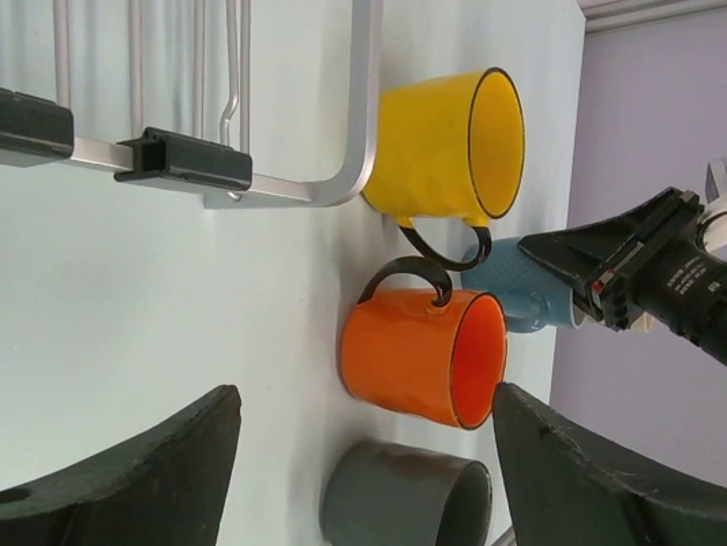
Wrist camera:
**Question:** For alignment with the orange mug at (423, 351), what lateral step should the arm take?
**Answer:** right by 3.3 cm

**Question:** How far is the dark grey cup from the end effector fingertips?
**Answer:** about 19.4 cm

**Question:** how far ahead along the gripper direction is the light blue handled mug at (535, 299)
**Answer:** about 22.3 cm

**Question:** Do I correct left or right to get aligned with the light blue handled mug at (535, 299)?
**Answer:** right

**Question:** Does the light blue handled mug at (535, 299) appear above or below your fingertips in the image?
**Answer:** above

